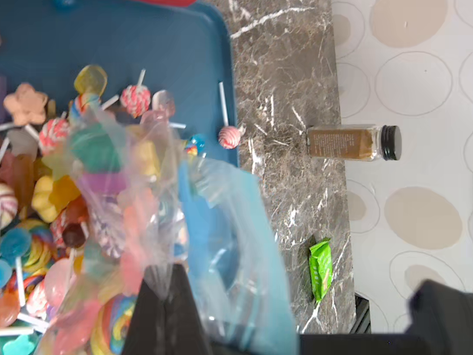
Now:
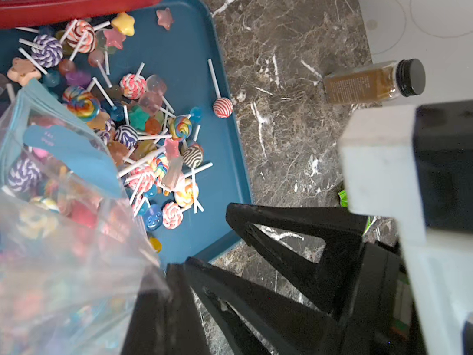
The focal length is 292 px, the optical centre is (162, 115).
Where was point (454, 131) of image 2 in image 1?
moved
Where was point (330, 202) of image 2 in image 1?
[301, 257]
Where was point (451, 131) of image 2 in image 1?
moved
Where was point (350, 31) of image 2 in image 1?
[329, 91]
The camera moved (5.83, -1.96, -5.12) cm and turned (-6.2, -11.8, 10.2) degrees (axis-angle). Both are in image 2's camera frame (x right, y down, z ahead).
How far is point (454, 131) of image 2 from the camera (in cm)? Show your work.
In image 1: it moved, so can't triangulate
Depth by eye ≈ 7.7 cm
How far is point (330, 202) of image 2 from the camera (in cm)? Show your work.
In image 1: (301, 257)
Lens distortion: small, but non-square pixels can throw off triangulation
Depth by eye ≈ 43.2 cm
